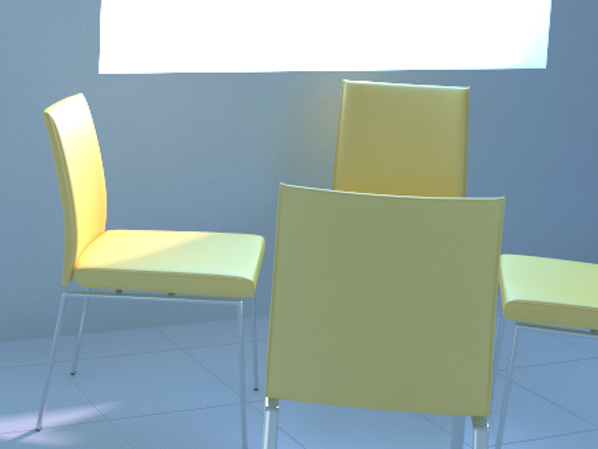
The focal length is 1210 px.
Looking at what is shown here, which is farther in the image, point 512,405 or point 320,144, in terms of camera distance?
point 320,144

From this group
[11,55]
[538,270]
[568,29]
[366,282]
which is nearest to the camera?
[366,282]

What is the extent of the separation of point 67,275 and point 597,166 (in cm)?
208

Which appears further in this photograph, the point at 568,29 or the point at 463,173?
the point at 568,29

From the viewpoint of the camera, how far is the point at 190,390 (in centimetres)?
295

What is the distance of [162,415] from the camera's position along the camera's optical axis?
279cm

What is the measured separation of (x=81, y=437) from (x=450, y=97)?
139cm

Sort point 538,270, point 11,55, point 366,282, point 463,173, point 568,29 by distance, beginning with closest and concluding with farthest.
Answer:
point 366,282 → point 538,270 → point 11,55 → point 463,173 → point 568,29

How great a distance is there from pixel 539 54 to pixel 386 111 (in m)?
0.75

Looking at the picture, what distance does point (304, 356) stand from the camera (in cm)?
201

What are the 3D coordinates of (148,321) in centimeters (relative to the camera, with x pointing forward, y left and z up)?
(338, 42, -27)

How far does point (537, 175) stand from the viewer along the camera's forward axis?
3.94 metres

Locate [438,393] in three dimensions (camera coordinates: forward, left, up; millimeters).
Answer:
(2012, -219, -266)

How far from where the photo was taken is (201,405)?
2.87 metres

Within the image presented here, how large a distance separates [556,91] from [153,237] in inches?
63.7

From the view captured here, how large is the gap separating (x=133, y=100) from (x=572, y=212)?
1.58 m

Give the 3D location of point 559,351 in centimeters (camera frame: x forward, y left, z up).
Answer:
(345, -70, -34)

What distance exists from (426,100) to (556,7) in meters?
0.73

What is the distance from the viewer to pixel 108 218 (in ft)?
10.7

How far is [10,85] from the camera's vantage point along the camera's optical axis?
9.96ft

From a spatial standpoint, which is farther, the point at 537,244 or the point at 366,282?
the point at 537,244

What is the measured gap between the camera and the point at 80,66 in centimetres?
311

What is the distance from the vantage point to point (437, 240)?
1.92 m
